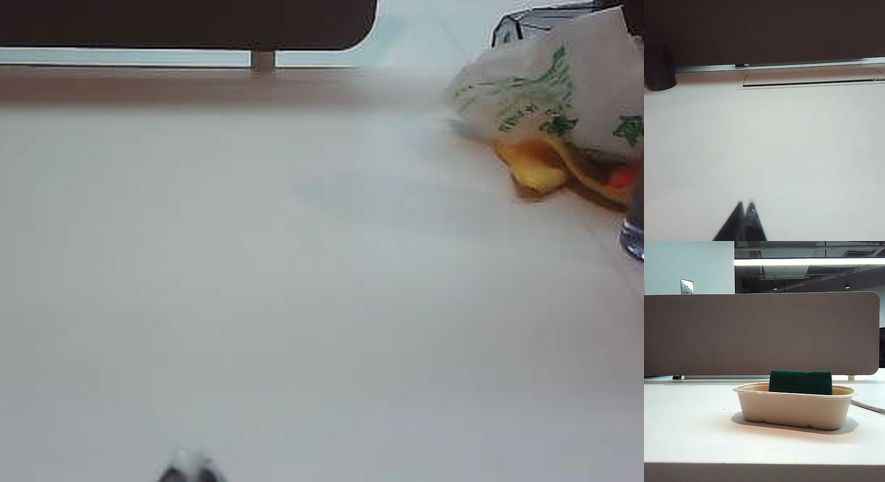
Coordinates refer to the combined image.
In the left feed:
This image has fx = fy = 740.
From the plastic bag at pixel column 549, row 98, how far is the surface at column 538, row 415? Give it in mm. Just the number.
218

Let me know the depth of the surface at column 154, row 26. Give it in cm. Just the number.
61

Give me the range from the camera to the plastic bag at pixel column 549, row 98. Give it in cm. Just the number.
46

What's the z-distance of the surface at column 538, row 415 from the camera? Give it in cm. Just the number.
32

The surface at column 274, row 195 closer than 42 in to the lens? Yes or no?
yes

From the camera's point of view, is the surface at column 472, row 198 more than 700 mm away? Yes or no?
no

